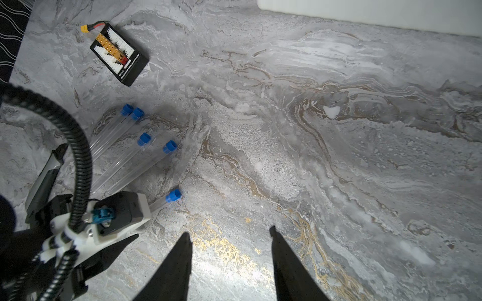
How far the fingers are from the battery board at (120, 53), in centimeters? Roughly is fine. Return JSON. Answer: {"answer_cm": 41}
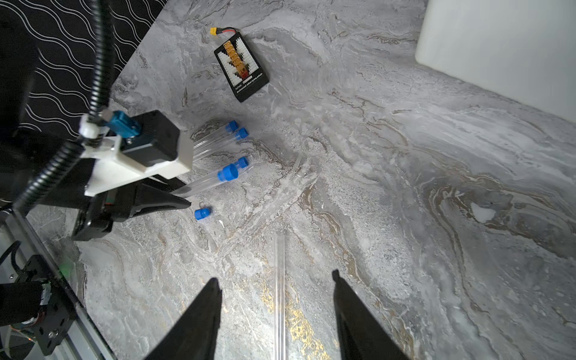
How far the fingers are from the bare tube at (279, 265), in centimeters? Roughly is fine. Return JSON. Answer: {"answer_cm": 19}
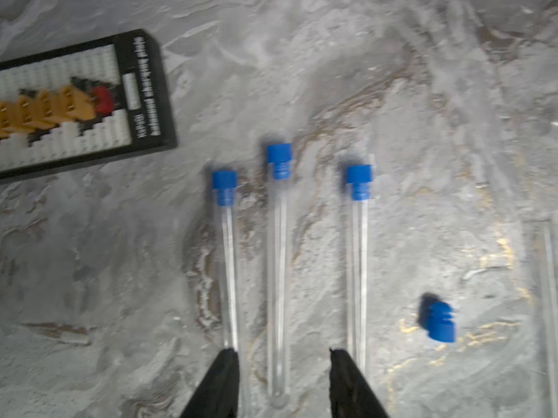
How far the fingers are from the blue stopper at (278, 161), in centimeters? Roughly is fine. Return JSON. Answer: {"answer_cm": 12}
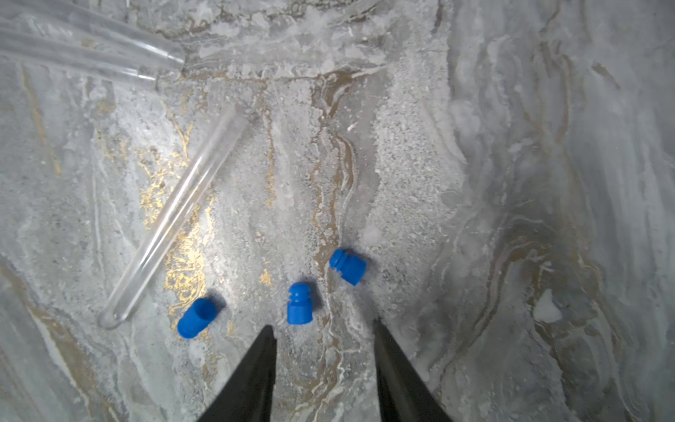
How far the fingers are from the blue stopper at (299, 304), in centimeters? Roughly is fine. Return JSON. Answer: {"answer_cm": 5}
